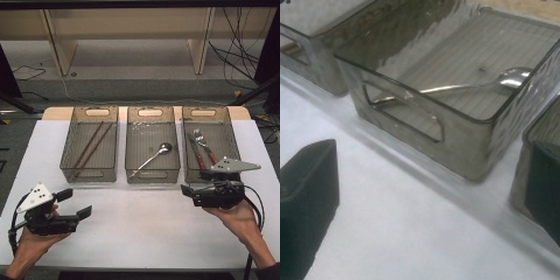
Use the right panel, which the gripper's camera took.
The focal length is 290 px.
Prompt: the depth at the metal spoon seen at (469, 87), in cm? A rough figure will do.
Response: I'd say 31 centimeters.

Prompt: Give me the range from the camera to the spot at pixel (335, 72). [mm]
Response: 299 millimeters, roughly.

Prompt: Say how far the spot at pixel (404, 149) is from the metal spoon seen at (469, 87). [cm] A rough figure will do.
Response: I'd say 10 centimeters.

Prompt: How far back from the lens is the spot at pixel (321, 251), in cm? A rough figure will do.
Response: 21 centimeters.

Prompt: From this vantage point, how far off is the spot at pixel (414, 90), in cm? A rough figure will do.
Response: 20 centimeters.

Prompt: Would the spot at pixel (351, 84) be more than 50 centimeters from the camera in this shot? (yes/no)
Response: No.

